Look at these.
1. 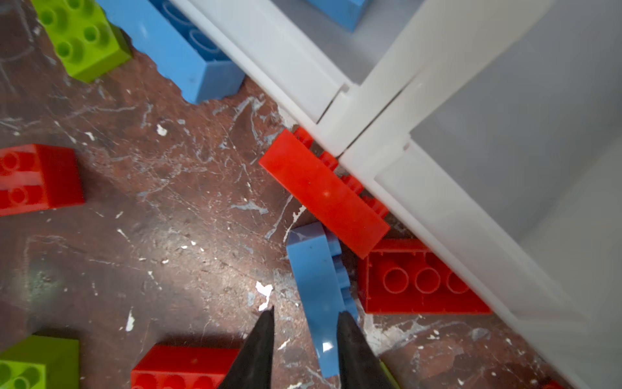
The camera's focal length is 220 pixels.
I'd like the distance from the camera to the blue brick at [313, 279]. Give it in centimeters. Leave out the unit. 10.2
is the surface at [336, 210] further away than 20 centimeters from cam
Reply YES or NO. NO.
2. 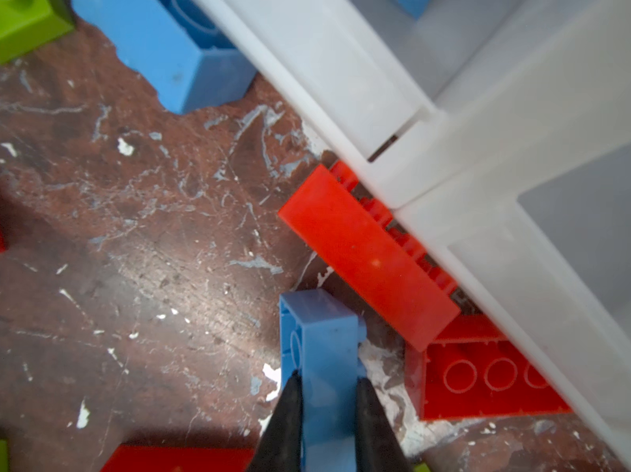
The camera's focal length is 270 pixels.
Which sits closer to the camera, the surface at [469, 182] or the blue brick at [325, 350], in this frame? surface at [469, 182]
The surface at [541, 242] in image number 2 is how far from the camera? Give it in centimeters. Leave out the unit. 6.7
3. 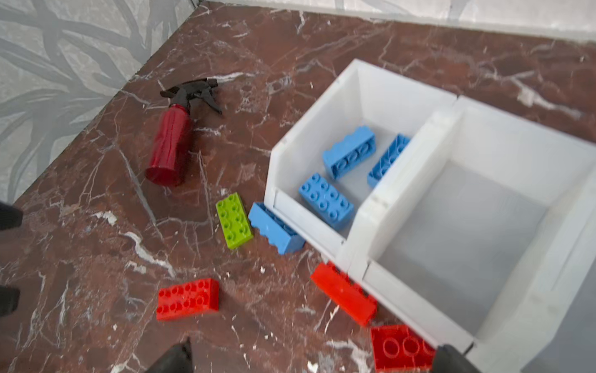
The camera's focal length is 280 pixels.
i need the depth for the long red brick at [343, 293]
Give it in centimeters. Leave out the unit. 25.1
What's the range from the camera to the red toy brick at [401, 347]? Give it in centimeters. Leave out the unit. 23.0
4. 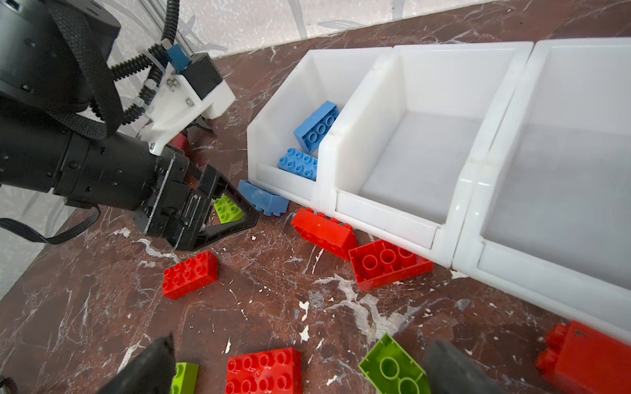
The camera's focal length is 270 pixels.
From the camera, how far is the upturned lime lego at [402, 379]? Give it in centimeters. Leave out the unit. 19.3
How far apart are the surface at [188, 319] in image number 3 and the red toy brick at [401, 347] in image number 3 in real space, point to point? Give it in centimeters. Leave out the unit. 22.7
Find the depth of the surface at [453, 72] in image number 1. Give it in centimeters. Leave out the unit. 5.8
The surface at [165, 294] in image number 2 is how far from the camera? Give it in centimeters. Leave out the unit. 11.5
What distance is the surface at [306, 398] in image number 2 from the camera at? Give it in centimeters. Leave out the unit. 8.2
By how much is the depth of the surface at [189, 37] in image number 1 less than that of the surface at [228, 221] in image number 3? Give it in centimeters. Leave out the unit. 24.7
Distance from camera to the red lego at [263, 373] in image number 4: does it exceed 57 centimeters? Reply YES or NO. NO.
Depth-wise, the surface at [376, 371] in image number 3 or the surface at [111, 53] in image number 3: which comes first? surface at [376, 371] in image number 3
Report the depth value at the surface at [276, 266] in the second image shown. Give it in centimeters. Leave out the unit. 11.4
